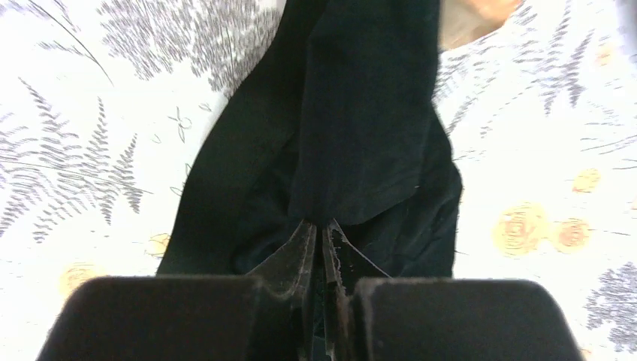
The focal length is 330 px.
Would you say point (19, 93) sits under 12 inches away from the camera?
yes

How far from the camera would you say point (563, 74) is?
about 205 millimetres

